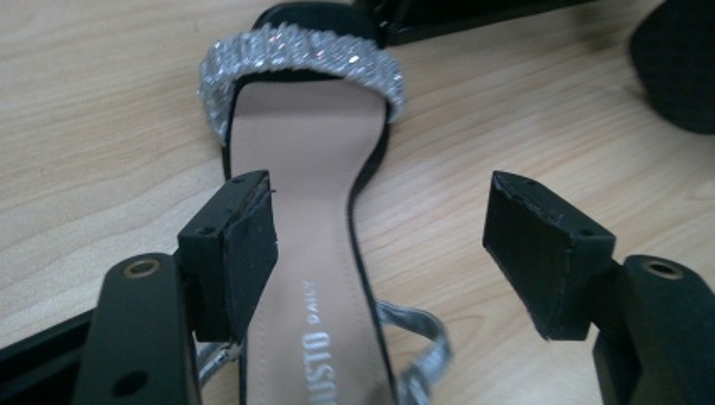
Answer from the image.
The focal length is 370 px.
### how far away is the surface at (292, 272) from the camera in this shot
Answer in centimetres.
Roughly 15.3 centimetres from the viewpoint.

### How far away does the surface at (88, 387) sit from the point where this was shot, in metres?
The depth is 0.048 metres.

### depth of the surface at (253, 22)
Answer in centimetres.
The surface at (253, 22) sits about 21.1 centimetres away.

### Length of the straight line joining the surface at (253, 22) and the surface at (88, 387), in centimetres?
Around 20.9 centimetres, point to point.

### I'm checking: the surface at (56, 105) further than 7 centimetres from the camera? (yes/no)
yes

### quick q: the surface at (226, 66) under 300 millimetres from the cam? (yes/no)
yes

